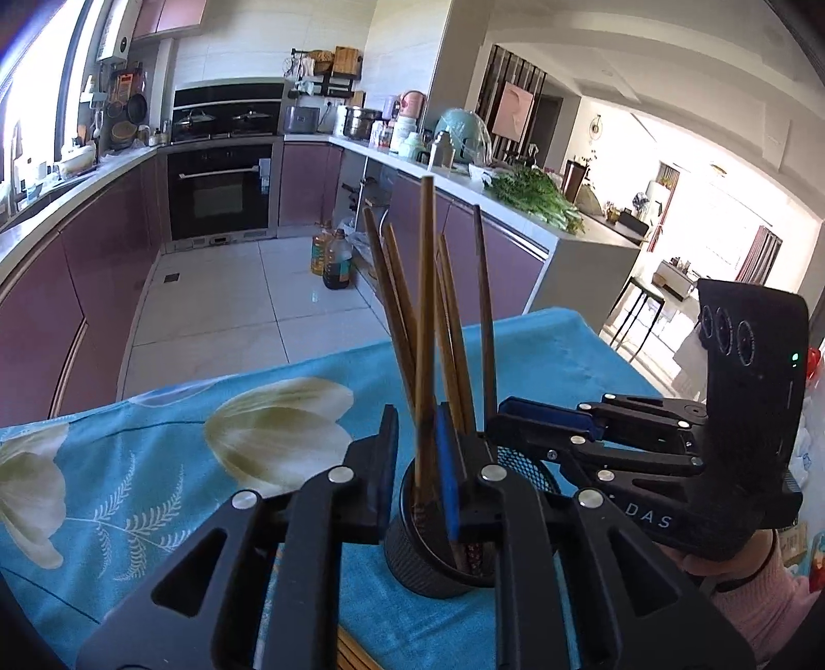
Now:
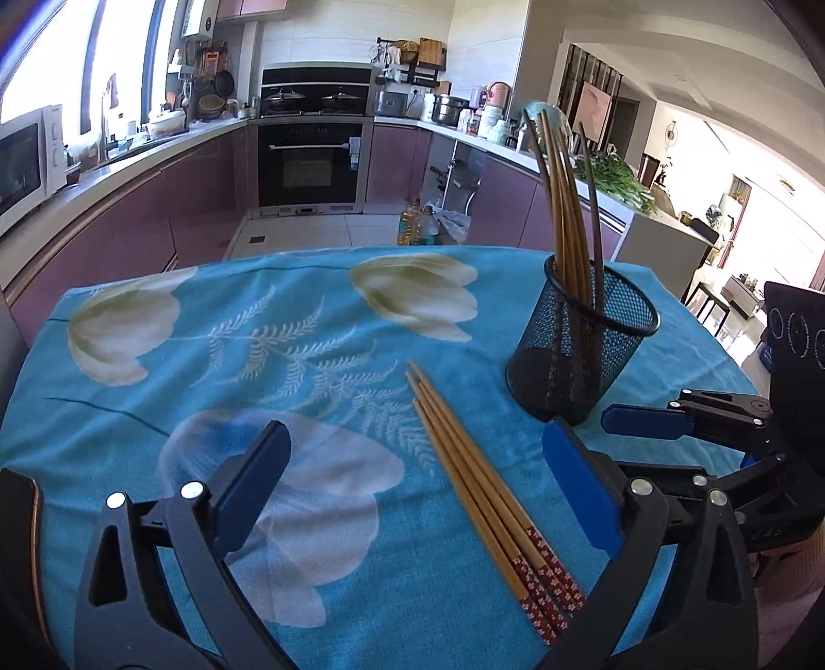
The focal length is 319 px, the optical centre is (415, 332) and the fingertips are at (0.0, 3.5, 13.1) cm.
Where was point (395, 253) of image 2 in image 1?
[258, 386]
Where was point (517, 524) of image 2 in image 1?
out of view
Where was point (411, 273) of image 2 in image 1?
[272, 418]
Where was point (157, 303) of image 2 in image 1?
[46, 472]
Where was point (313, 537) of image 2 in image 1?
out of view
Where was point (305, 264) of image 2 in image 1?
[162, 419]
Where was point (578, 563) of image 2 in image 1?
out of view
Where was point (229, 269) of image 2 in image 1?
[96, 428]
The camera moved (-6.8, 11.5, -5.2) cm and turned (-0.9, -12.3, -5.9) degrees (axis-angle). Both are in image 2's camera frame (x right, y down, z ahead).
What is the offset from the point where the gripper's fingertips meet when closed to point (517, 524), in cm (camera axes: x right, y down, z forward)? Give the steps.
Same point in image 1: out of view, so can't triangulate
Depth ~ 14.6 cm
Right of the camera ~ 5.7 cm
Down from the camera ~ 10.6 cm
Offset = (right, down, depth) - fingertips = (5.7, 10.6, 14.6) - (0.0, 3.5, 13.1) = (5.7, 7.1, 1.5) cm
Would the fingertips close on that exact spot? no
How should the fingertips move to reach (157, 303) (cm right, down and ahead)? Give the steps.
Same point in image 1: (46, 472)
Lens distortion: too large to triangulate
Depth ~ 22.1 cm
Right of the camera ~ -23.9 cm
Down from the camera ~ -2.7 cm
Offset = (right, down, depth) - fingertips = (-23.9, -2.7, 22.1) - (0.0, 3.5, 13.1) = (-23.9, -6.2, 9.0) cm
Would the fingertips close on that exact spot? no
